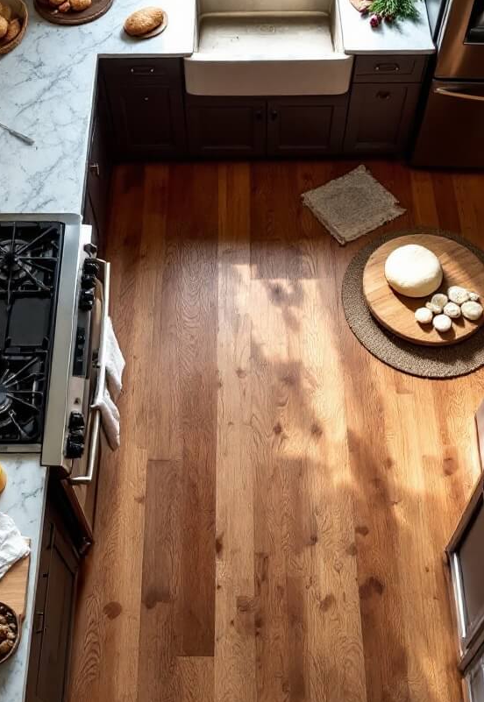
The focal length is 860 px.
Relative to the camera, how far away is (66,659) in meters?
3.21

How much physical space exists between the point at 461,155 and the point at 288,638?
2409 mm

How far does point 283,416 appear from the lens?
3767mm

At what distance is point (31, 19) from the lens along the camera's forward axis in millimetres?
3819

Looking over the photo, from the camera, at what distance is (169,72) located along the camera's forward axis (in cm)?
385

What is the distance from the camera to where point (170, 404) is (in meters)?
3.78

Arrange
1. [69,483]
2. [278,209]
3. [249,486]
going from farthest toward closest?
[278,209] > [249,486] > [69,483]

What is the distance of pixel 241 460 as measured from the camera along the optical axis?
3672 millimetres

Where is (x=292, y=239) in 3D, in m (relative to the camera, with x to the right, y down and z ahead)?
(0.25, -0.55, 4.20)

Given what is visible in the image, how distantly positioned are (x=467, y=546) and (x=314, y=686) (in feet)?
2.47

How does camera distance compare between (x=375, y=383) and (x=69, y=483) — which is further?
(x=375, y=383)

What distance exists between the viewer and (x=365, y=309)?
399 cm

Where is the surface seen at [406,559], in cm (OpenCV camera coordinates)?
(64, 81, 350)

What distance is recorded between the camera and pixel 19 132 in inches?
136

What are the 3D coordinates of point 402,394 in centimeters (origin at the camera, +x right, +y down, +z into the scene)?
(70, 18, 382)

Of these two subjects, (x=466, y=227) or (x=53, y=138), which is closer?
(x=53, y=138)

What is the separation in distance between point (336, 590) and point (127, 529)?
850 millimetres

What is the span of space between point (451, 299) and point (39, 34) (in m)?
2.23

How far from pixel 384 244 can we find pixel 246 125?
0.89m

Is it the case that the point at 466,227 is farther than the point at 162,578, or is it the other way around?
the point at 466,227

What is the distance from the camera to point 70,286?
305 centimetres

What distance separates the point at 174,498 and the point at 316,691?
35.0 inches

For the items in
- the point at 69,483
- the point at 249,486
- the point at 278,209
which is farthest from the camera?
the point at 278,209
